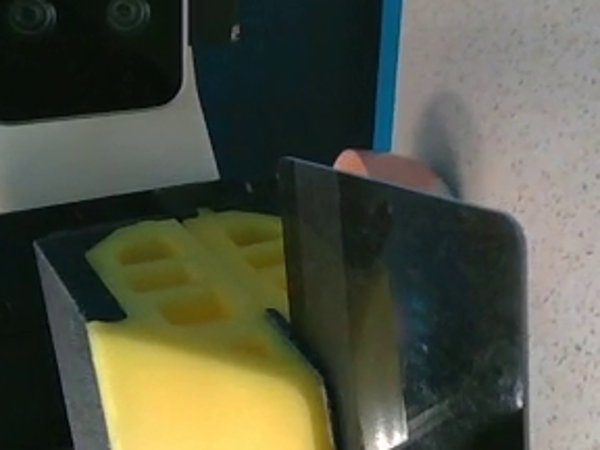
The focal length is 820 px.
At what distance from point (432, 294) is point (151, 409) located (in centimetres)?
5.2

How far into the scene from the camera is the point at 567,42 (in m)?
0.461

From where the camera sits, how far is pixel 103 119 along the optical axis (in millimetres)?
182

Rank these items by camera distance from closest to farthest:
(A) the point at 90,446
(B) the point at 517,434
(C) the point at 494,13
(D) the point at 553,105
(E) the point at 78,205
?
1. (B) the point at 517,434
2. (A) the point at 90,446
3. (E) the point at 78,205
4. (D) the point at 553,105
5. (C) the point at 494,13

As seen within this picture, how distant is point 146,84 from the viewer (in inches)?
7.20

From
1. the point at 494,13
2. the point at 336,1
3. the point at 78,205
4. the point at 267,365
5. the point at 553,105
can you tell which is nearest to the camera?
the point at 267,365

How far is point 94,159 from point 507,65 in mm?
402

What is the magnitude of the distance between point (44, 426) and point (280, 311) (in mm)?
76

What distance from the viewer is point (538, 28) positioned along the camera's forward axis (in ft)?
1.615

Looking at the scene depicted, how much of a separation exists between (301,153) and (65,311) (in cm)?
67.0

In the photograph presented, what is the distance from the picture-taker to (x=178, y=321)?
0.132 m

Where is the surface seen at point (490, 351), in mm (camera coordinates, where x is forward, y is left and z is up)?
(83, -20, -13)

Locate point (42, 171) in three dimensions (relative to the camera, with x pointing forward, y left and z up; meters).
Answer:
(0.182, 0.053, 0.011)

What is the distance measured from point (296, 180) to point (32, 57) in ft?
0.269

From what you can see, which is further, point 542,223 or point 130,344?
point 542,223

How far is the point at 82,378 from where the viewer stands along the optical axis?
0.445 feet

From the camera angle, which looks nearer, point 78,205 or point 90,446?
point 90,446

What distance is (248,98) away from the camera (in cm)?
77.9

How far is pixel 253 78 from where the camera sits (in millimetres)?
775

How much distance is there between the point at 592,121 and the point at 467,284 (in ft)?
1.274

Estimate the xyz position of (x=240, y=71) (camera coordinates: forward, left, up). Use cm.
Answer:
(77.1, 5.2, 14.2)

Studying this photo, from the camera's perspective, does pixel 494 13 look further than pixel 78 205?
Yes

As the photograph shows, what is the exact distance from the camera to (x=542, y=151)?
49.1 cm
